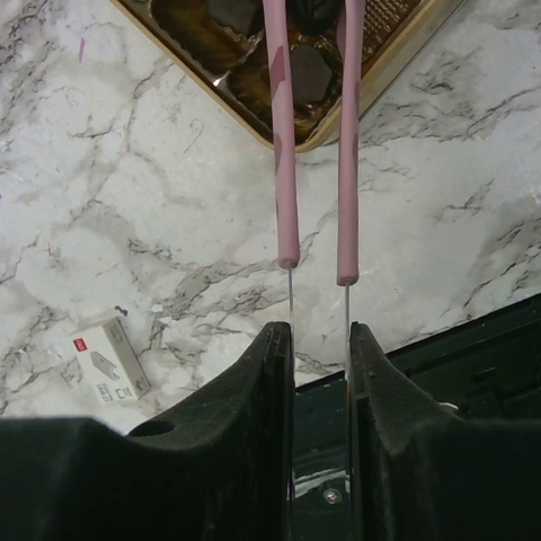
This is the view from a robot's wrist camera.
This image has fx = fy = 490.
<question>What is the real-world size of the box at column 113, row 371 at its longest?
[1] 8.6 cm [2] 5.5 cm</question>
<answer>2</answer>
<question>I need the width of the box at column 113, row 371.
[1] 0.4 cm [2] 3.6 cm [3] 0.9 cm [4] 1.8 cm</question>
<answer>2</answer>
<question>please estimate depth for the box at column 113, row 371
[1] 67.1 cm [2] 14.6 cm [3] 31.3 cm</question>
<answer>3</answer>
